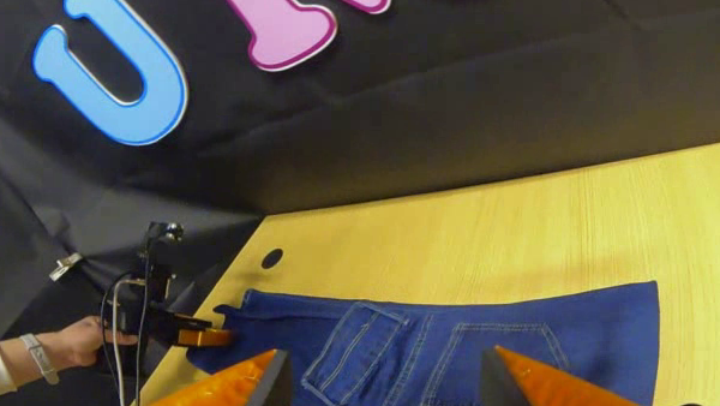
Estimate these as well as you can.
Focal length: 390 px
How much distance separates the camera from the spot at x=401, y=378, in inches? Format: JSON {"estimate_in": 13.4}
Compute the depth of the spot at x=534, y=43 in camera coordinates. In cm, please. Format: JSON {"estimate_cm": 30.0}
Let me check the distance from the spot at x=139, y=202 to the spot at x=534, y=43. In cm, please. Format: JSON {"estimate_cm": 81.7}
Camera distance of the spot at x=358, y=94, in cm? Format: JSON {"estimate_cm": 41.2}
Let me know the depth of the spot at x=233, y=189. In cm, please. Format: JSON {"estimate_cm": 67.3}
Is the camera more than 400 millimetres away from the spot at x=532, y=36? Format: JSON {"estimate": false}
